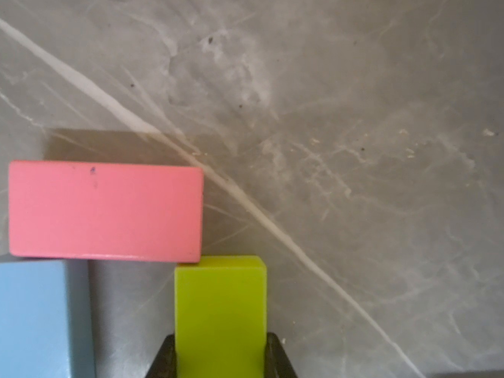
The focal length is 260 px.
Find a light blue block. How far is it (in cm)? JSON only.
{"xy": [32, 340], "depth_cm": 8.3}
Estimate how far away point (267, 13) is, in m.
0.093
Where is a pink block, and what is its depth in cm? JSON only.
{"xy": [105, 210], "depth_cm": 8.0}
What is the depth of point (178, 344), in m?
0.080
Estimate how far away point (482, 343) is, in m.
0.101
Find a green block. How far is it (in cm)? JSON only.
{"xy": [219, 300], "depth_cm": 7.9}
